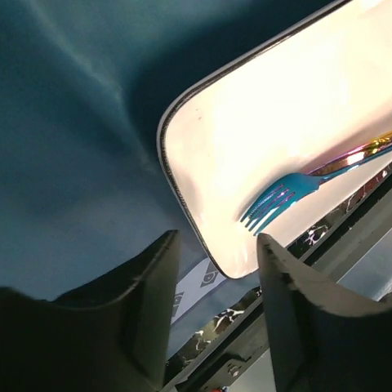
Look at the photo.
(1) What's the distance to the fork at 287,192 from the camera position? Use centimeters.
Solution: about 21.2 cm
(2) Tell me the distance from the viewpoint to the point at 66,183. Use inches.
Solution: about 5.9 in
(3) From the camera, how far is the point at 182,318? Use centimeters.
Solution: about 27.7 cm
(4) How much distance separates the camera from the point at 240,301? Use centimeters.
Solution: about 32.7 cm
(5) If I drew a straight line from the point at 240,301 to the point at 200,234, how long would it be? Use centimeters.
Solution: about 18.5 cm
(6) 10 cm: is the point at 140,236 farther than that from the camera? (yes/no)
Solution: yes
